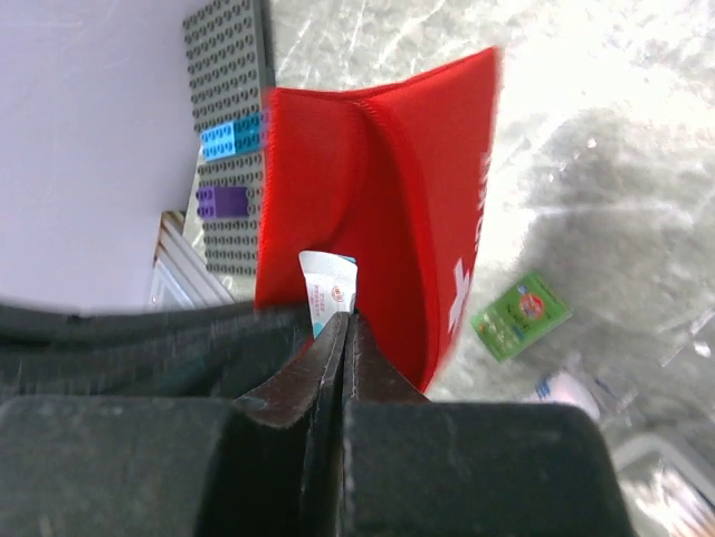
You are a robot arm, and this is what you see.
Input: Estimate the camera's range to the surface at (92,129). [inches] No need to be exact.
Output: It's 19 inches away.
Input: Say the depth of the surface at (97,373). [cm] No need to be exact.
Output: 12 centimeters or so.
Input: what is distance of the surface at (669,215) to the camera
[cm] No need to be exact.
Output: 24 centimeters from the camera.
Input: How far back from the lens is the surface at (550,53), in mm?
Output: It's 264 millimeters away.
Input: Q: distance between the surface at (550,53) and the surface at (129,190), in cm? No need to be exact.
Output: It comes to 51 centimeters.
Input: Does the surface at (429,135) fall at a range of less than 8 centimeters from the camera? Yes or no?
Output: No.
